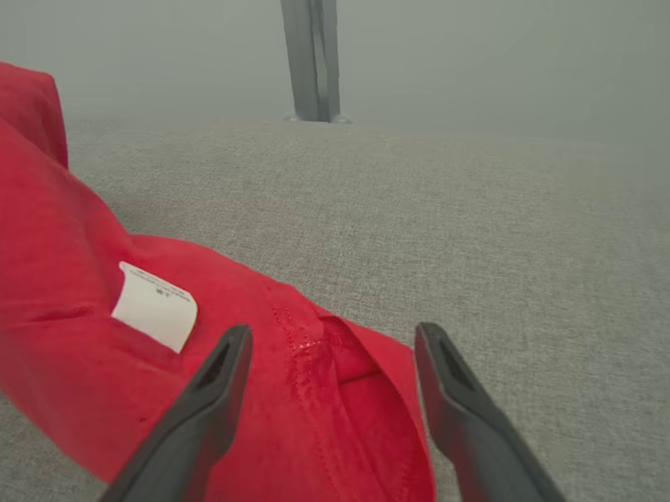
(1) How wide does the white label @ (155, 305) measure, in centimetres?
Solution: It measures about 2.4 centimetres.
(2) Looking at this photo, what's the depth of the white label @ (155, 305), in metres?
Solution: It's 0.125 metres away.
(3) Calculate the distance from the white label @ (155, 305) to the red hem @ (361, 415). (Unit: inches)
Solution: Close to 3.1 inches.
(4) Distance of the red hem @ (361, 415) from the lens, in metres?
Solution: I'd estimate 0.146 metres.
